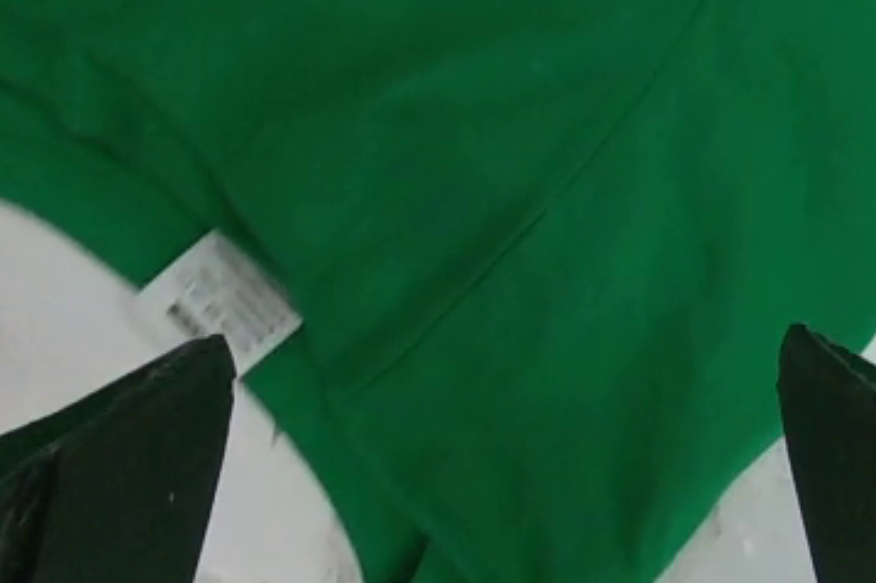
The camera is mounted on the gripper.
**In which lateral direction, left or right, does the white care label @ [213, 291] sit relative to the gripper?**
Left, that's it.

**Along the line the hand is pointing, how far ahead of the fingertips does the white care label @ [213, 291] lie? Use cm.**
5.3 centimetres in the pointing direction.

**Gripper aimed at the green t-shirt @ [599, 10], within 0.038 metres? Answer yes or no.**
Yes

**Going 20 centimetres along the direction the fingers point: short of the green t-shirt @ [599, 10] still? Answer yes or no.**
No

